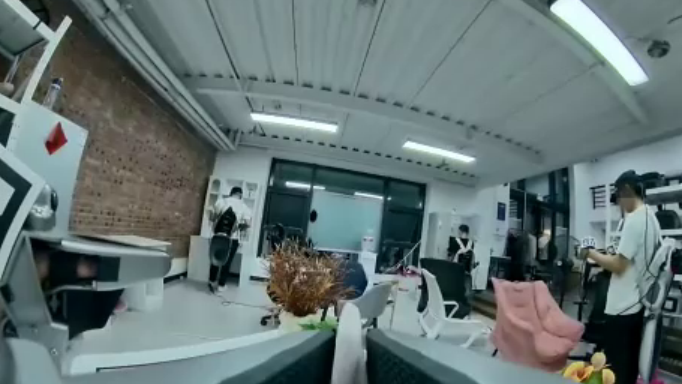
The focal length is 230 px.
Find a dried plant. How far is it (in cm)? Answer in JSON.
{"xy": [312, 282], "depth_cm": 51.2}
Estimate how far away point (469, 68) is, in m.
1.844
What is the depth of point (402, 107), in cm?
273.8
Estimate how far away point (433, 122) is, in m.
2.801
